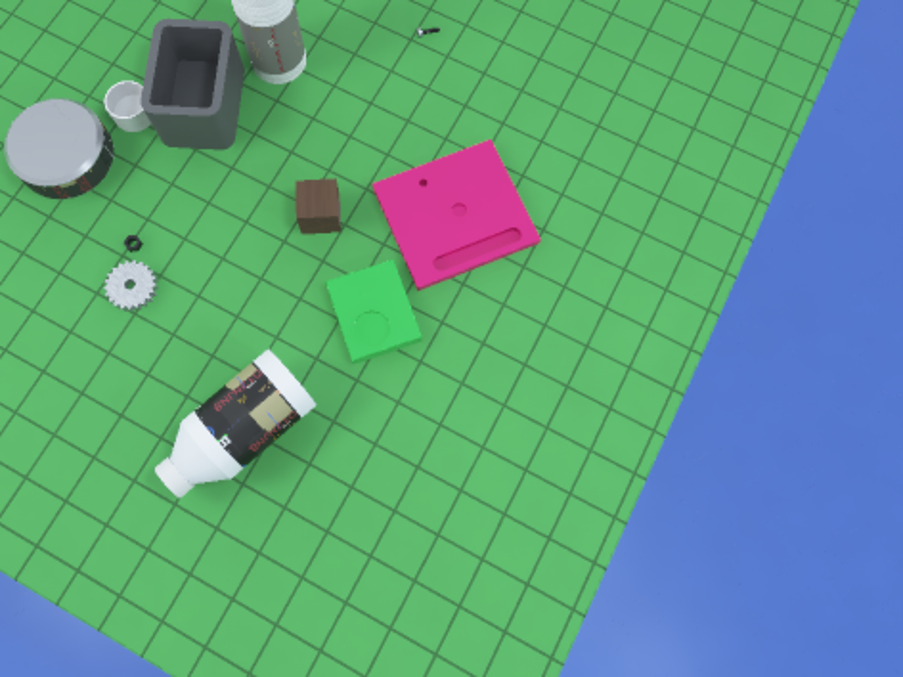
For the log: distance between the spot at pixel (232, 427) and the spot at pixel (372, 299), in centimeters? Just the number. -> 15.7
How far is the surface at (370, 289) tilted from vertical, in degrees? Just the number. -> 90
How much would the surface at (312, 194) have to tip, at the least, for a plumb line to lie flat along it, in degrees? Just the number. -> 90
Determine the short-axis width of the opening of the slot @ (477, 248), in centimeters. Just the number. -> 1.4
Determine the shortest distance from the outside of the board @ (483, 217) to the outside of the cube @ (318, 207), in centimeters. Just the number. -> 3.0
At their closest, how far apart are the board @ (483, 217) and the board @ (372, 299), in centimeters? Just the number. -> 1.0
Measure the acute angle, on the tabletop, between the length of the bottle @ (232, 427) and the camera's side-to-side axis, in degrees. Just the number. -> 43
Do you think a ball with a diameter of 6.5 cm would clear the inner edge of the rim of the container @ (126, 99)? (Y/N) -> N
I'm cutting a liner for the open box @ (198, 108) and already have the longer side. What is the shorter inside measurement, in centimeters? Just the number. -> 5.3
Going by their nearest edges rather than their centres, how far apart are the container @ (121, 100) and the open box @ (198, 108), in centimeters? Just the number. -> 0.8
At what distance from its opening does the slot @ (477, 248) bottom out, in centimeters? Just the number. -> 0.7
